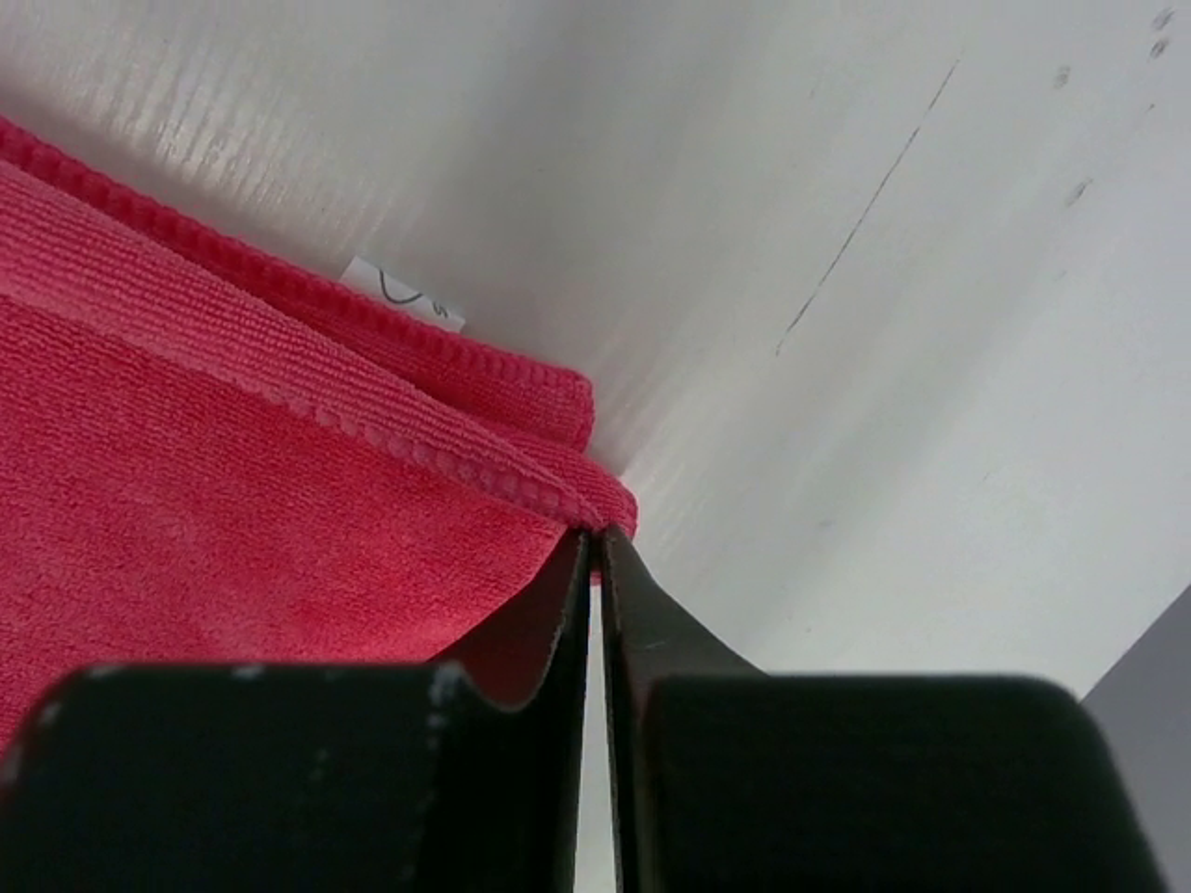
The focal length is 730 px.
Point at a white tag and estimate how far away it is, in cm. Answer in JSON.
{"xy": [361, 278], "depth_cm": 14.3}
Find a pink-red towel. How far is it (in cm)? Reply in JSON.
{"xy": [257, 466], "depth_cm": 15.2}
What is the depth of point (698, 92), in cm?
14.5
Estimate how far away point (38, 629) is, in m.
0.16
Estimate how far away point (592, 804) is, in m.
0.22
